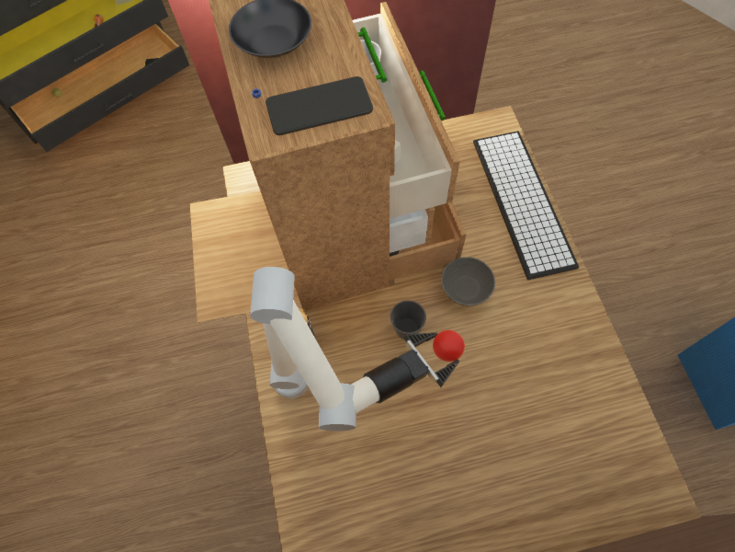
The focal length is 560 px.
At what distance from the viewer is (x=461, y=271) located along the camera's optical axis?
1.36 metres

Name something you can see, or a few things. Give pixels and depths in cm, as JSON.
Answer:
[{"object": "bowl", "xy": [270, 28], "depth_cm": 93.4}, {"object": "phone", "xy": [319, 105], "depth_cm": 85.1}, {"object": "keyboard", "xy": [525, 206], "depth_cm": 142.6}]

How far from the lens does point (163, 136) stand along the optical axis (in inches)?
105.37

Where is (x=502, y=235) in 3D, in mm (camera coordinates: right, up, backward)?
(341, 101, -1410)

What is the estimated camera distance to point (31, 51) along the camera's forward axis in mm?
2371

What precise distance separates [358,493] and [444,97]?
1288 millimetres

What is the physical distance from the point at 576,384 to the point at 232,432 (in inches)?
51.42

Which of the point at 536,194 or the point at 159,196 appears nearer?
the point at 536,194

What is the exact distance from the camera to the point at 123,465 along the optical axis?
6.623 ft

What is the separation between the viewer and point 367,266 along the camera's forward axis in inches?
48.41

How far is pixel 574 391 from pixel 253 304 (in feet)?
2.58

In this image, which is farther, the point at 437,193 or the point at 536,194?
the point at 536,194

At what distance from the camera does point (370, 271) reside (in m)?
1.26

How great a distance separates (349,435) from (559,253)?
66.8 centimetres

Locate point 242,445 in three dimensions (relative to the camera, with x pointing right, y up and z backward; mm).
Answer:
(-458, -619, -2035)

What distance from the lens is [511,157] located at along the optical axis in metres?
1.49

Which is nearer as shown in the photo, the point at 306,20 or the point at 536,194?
the point at 306,20

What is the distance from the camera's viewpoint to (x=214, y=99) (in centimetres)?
163.4
